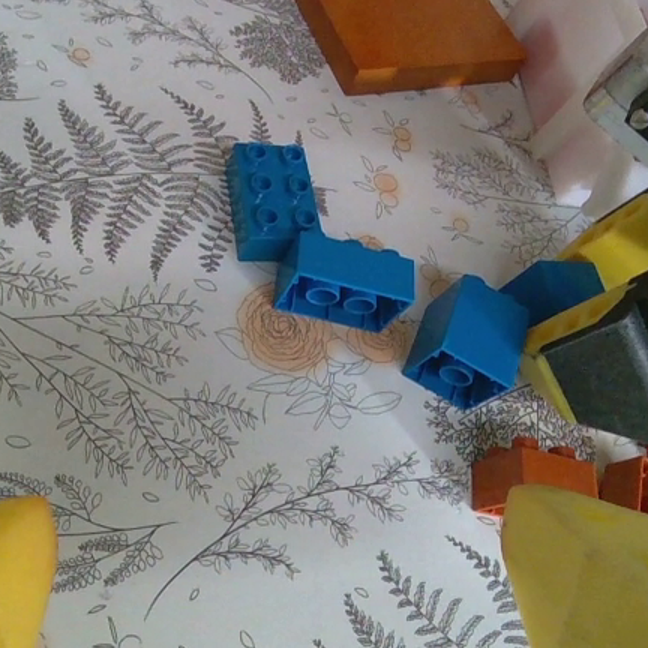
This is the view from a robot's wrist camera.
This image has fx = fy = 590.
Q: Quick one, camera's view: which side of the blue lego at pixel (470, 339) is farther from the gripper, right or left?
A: right
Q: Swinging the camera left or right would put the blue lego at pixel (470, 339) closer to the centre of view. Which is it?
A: right
